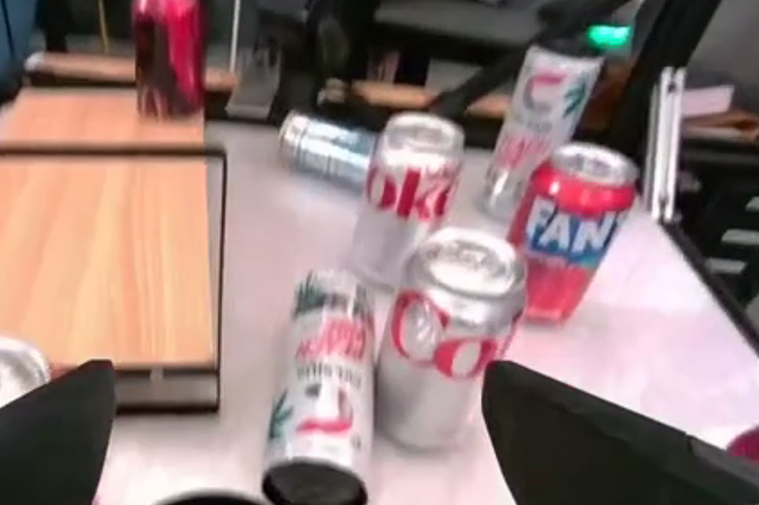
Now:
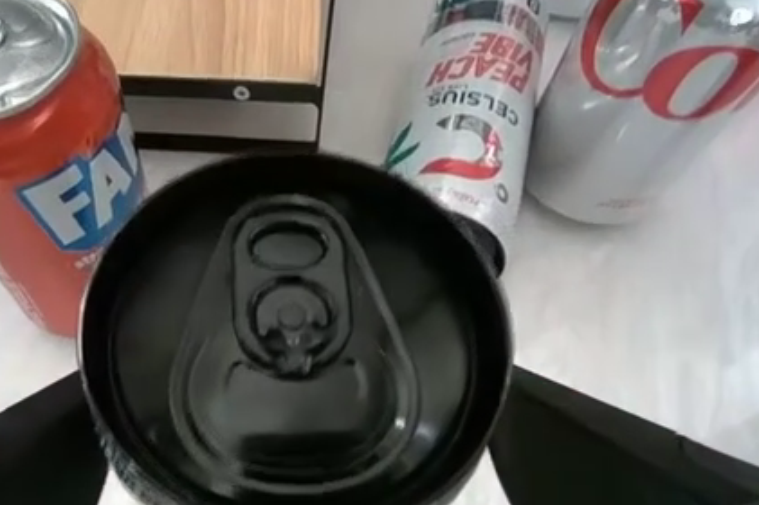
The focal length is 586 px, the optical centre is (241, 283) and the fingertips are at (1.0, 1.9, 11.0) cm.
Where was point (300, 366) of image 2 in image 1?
out of view
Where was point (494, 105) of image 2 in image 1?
[343, 374]
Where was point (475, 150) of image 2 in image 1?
[332, 411]
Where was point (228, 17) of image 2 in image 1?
[142, 312]
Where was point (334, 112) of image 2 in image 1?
[229, 376]
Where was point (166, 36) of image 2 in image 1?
[95, 333]
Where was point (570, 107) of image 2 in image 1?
[395, 368]
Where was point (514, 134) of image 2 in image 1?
[359, 394]
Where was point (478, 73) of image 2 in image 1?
[329, 349]
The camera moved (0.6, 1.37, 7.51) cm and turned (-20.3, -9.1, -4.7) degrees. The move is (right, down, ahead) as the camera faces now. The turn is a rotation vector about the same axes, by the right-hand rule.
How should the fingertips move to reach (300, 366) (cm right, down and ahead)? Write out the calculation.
In image 1: out of view, so can't triangulate
Estimated depth ≈ 7.7 cm
Right of the camera = (x - centre x) × depth / focal length = (300 - 241) × 7.7 / 586 = 0.8 cm
Down from the camera = (y - centre y) × depth / focal length = (366 - 283) × 7.7 / 586 = 1.1 cm
Offset = (right, down, depth) - fingertips = (0.8, 1.1, 7.7) - (1.0, 1.9, 11.0) = (-0.2, -0.8, -3.3) cm
Between the fingers? no
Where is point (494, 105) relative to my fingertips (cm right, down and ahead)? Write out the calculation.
In image 1: (343, 374)
Lens distortion: small
Without the rotation = (343, 374) rotated by (20.3, 9.1, 4.7) degrees = (445, 176)
Disparity in y = 176 - 105 = 71 px
Pixels from centre = 176 - 283 = -107 px
Depth = (focal length × move down - pixels from centre × move ahead) / disparity = (586 × 1.37 - (-107) × 7.51) / 71 = (802.82 - (-803.57)) / 71 = 1606.39 / 71 = 22.6 cm
Right of the camera = (x - centre x) × depth / focal length = (494 - 241) × 22.6 / 586 = 9.8 cm
Down from the camera = (y - centre y) × depth / focal length = (105 - 283) × 22.6 / 586 = -6.9 cm
Offset = (right, down, depth) - fingertips = (9.8, -6.9, 22.6) - (1.0, 1.9, 11.0) = (8.8, -8.8, 11.6) cm
Between the fingers? no
